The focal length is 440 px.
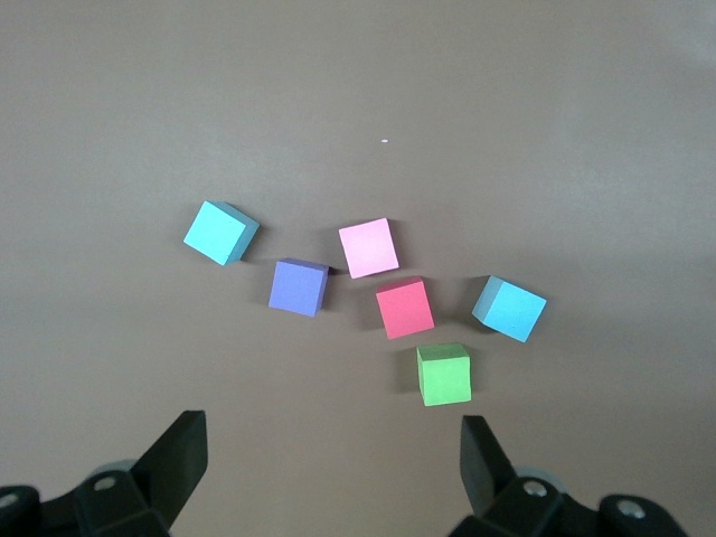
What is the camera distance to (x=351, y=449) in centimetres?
62.6

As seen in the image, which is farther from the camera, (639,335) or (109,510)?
(639,335)

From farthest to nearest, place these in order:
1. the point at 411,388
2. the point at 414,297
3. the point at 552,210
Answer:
the point at 411,388
the point at 552,210
the point at 414,297

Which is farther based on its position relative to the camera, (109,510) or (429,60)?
(429,60)

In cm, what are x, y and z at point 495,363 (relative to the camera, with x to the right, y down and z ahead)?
(18.6, 12.5, 60.4)

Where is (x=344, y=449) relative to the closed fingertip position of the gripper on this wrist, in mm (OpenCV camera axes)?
(-15, 193, 462)

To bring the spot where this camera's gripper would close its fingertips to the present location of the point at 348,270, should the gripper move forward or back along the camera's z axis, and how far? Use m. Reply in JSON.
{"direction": "forward", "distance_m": 0.430}

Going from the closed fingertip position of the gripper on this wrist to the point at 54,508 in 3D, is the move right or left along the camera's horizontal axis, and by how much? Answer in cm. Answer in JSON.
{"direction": "left", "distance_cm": 6.3}

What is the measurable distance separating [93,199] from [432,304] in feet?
1.60

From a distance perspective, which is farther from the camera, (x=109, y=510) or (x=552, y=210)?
(x=552, y=210)

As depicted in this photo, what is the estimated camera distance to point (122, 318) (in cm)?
61.1

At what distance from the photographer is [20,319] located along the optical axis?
0.62 metres

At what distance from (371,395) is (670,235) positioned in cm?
45.9

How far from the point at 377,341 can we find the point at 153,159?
39.3 centimetres

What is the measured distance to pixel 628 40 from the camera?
1.784 ft

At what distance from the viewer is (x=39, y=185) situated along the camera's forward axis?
590mm

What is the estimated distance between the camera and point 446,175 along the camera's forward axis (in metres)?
0.57

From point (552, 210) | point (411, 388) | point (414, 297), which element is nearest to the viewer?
point (414, 297)

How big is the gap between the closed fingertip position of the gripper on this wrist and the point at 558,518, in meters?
0.09

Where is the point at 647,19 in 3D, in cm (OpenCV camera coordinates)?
(35.8, -31.8, 54.0)

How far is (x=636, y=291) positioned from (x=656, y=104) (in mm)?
244

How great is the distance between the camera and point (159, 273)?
1.974 feet

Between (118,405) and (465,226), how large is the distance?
0.56 meters

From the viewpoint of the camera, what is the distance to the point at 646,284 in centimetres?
58.3

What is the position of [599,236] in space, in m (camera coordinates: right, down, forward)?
(0.318, -0.049, 0.577)

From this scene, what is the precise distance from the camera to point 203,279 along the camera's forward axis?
0.60m

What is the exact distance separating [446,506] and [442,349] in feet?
0.81
